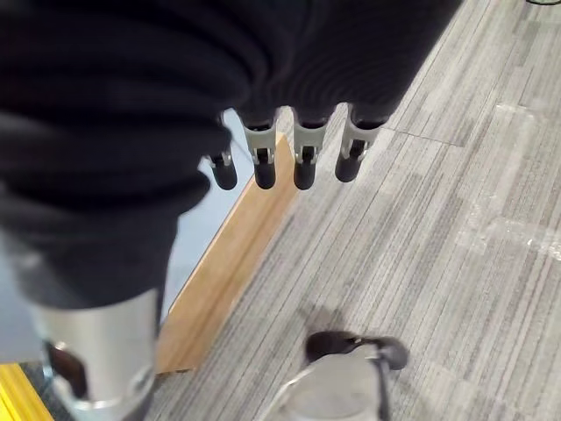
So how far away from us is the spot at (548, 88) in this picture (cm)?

57.8 centimeters

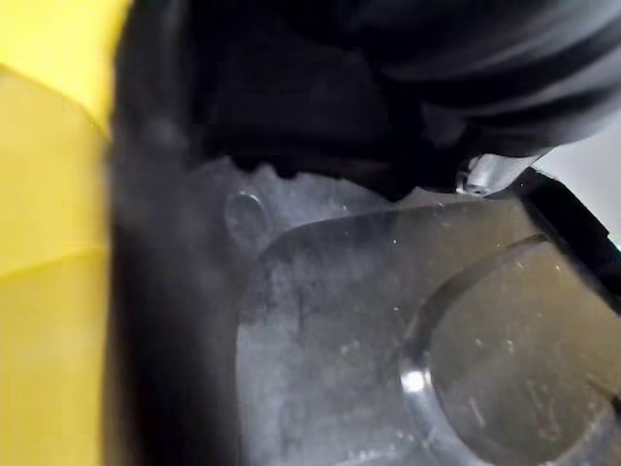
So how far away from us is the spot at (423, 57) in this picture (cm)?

6.5 centimeters

